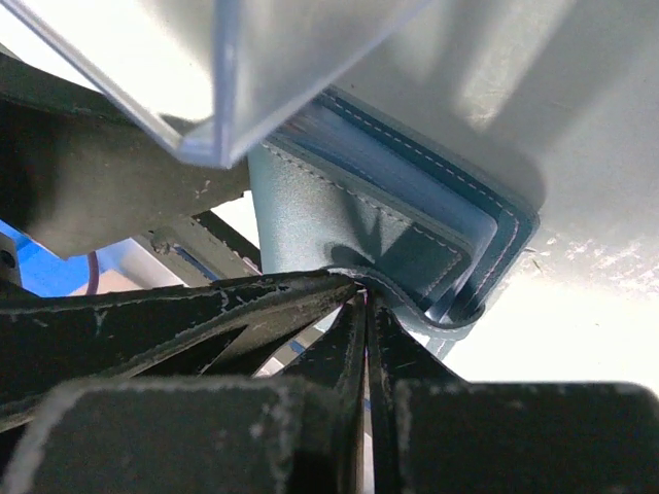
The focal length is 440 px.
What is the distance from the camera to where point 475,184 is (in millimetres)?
101

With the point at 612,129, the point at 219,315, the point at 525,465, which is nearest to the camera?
the point at 525,465

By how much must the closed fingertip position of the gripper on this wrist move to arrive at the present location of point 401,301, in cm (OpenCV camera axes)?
(0.7, -0.2, -2.3)

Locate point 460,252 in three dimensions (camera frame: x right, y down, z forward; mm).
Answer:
(31, 1, 102)

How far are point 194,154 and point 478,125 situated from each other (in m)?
0.08

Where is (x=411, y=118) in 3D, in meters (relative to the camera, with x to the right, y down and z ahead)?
(0.019, -0.030, 0.102)

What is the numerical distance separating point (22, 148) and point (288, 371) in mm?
83

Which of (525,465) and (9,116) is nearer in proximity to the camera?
(525,465)

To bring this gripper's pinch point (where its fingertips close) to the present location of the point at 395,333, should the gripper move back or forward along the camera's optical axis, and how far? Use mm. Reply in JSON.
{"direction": "back", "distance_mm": 47}

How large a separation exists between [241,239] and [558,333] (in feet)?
0.51

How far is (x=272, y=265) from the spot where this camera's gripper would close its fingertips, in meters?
0.04

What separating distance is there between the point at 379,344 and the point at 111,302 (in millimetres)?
53

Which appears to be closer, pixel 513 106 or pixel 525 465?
pixel 525 465

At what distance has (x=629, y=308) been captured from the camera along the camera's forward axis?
0.321 ft

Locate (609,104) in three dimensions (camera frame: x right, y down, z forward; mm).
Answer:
(48, -24, 71)

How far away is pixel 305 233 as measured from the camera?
0.451 feet

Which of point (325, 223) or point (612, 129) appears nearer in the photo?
point (612, 129)

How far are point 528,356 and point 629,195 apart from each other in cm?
7.4

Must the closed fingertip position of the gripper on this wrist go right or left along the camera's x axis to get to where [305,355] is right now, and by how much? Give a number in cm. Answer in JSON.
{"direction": "left", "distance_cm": 1.8}

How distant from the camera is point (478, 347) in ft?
0.50

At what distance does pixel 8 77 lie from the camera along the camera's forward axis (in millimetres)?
104

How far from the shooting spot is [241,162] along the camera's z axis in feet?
0.46

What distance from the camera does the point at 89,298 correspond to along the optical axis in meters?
0.08

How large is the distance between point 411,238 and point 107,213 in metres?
0.09

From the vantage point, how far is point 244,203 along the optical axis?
193 millimetres

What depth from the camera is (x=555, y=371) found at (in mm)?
133

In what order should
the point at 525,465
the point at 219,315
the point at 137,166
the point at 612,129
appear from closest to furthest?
the point at 525,465, the point at 612,129, the point at 219,315, the point at 137,166
